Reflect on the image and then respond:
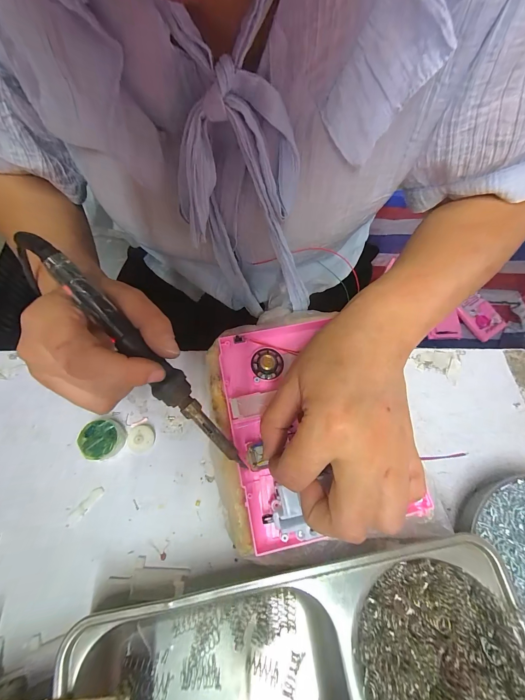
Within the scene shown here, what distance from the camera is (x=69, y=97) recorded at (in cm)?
17.1

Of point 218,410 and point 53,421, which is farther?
point 53,421

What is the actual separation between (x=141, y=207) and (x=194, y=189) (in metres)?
0.07

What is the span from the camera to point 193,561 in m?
0.22

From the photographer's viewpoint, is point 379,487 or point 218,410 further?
point 218,410

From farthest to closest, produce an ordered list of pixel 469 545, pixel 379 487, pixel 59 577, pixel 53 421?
pixel 53 421, pixel 59 577, pixel 469 545, pixel 379 487

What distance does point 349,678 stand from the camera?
0.17 meters

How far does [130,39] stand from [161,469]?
0.928 feet

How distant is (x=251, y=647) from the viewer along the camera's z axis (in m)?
0.20

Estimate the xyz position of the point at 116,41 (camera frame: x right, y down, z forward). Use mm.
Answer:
(-74, -157, 140)

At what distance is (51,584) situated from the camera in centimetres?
21.4

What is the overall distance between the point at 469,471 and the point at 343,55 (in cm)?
32.1

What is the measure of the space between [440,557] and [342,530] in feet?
0.35

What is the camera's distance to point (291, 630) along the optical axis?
0.20 meters

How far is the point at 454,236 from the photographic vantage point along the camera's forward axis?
22.5 centimetres

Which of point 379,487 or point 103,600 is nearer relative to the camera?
point 379,487

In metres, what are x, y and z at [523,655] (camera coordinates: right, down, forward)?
(0.157, 0.184, 0.174)

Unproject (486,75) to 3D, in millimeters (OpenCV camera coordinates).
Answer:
(126, -155, 157)

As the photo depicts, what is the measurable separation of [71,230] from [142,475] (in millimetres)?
264

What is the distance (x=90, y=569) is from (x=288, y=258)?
11.41 inches

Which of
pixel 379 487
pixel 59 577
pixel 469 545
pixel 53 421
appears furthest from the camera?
pixel 53 421

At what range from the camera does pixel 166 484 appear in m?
0.24

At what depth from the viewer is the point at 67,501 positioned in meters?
0.23
